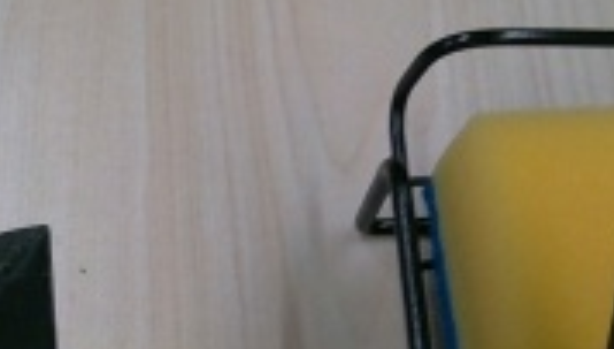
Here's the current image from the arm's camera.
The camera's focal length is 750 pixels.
Could you work out the distance between the spot at pixel (18, 95) and the sponge at (550, 309), in centimeters? No need to be exact.
Answer: 14
Does the spot at pixel (384, 108) appear closer to the camera than the sponge at (550, 309) in this picture?
Answer: No
The spot at pixel (146, 343) or the spot at pixel (267, 101), which one's closer?
Answer: spot at pixel (146, 343)
